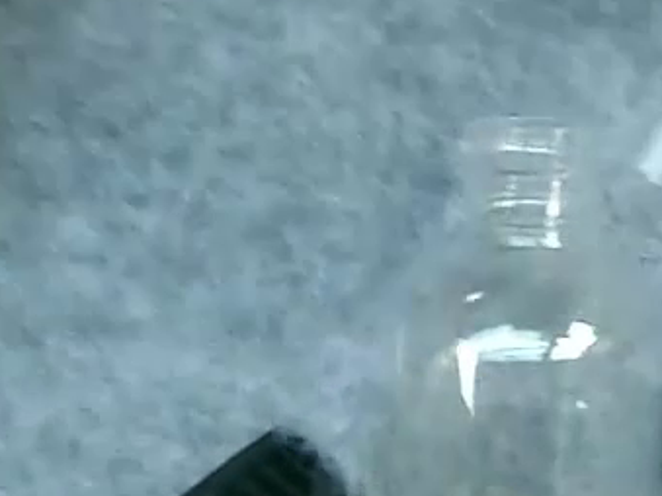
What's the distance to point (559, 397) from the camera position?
I'd estimate 13.5 cm.
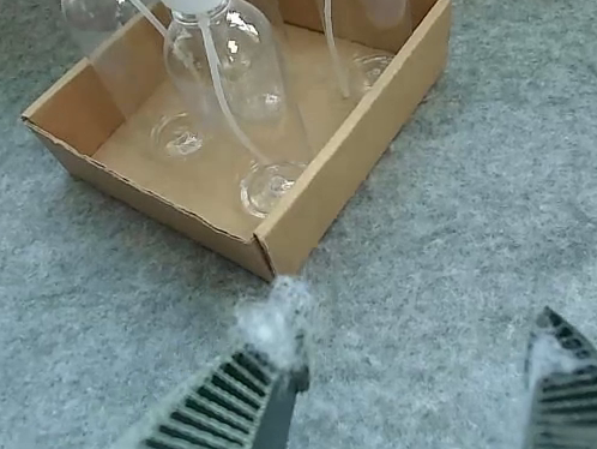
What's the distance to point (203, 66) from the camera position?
I'd estimate 19.1 cm.
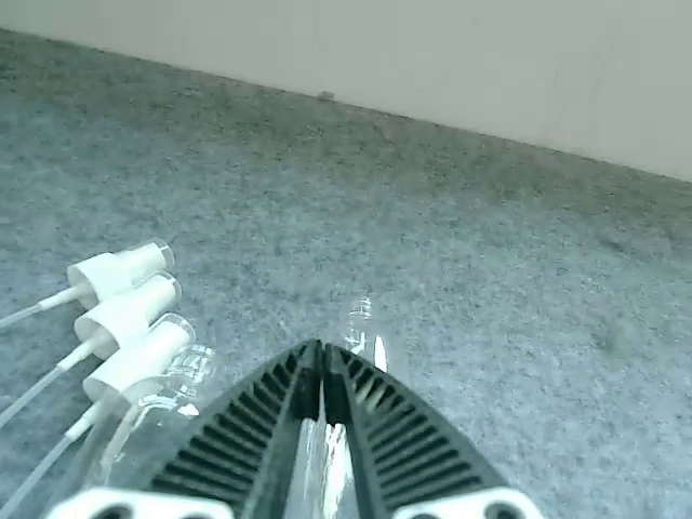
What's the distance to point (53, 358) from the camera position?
I'd estimate 19.6 cm.
